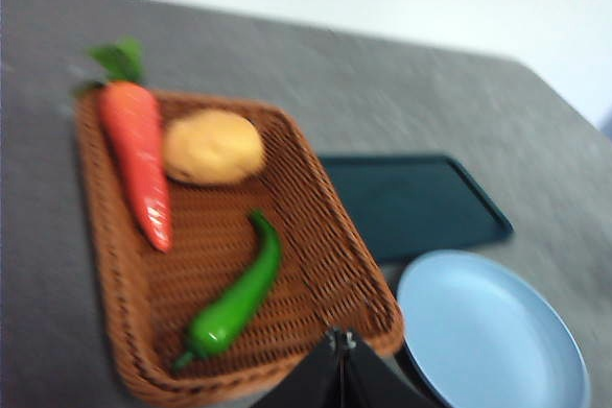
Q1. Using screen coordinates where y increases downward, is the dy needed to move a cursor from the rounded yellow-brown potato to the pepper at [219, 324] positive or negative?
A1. positive

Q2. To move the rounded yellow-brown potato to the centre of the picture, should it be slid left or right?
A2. right

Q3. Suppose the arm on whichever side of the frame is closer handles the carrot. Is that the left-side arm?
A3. yes

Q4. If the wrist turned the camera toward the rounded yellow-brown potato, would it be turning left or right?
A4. left

